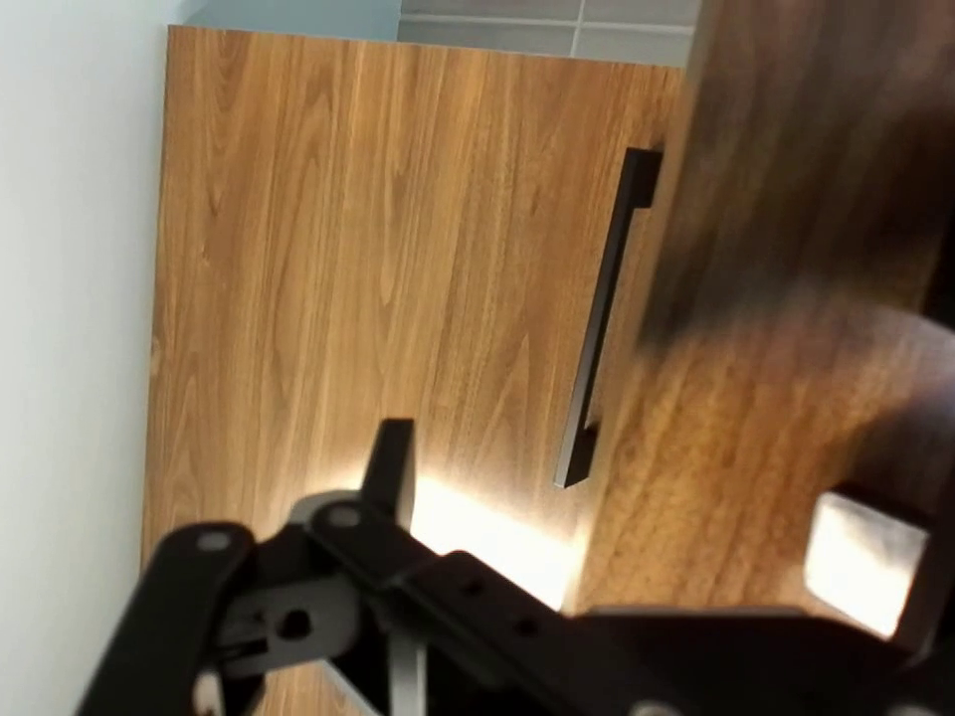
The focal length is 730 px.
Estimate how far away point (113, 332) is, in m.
0.76
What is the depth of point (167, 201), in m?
0.76
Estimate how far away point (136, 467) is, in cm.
83.5
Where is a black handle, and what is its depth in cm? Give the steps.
Position in the image: (640, 170)
Endpoints: (569, 486), (645, 149)
Size in the image = sqrt((645 - 569)**2 + (486 - 149)**2) = 345 px
Physical size ~ 21.7 cm
Depth = focal length * physical size / size in the image = 730 * 21.7 / 345 = 45.9 cm
